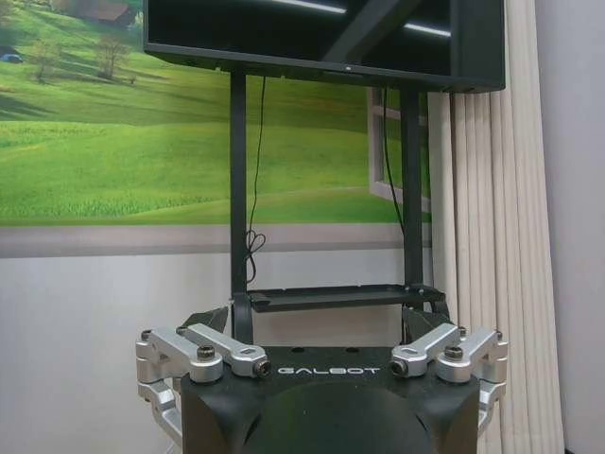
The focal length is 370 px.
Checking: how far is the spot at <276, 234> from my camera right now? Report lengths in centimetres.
112.7 cm
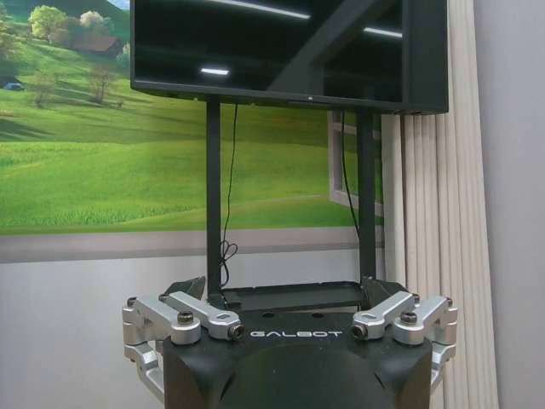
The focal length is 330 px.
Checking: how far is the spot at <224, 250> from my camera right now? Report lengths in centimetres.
113.8 cm
